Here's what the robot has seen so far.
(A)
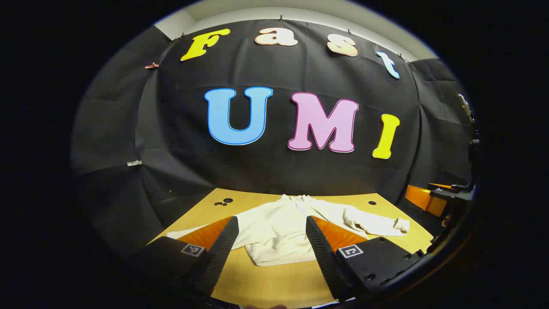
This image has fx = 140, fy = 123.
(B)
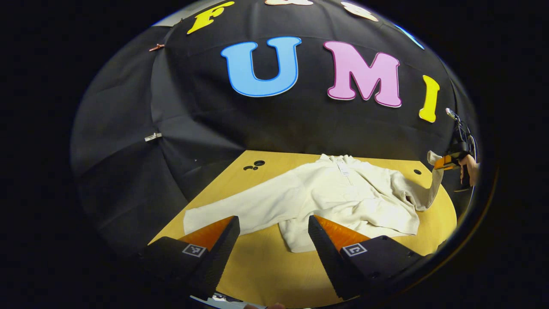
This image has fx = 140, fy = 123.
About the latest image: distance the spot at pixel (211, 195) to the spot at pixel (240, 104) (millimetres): 450
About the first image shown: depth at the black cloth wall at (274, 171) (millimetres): 705
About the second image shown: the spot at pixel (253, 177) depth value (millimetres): 549
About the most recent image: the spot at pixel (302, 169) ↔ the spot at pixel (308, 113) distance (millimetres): 268
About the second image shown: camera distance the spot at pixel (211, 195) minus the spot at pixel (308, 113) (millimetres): -81
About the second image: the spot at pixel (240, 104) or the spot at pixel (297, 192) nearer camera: spot at pixel (297, 192)
